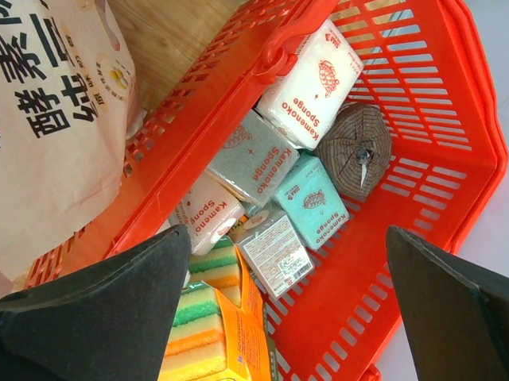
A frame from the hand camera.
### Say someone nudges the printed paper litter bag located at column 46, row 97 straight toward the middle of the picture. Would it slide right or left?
Right.

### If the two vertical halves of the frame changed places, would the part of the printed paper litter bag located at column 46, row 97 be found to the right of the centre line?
Yes.

